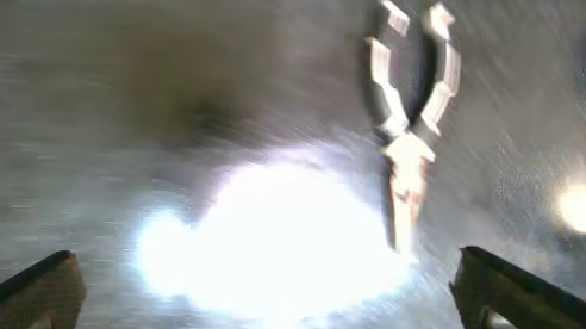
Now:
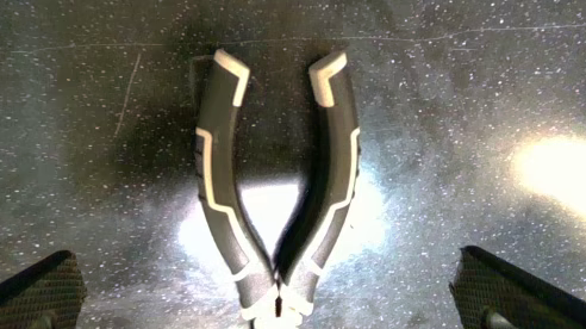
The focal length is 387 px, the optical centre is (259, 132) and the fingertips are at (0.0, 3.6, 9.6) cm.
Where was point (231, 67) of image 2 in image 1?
[387, 4]
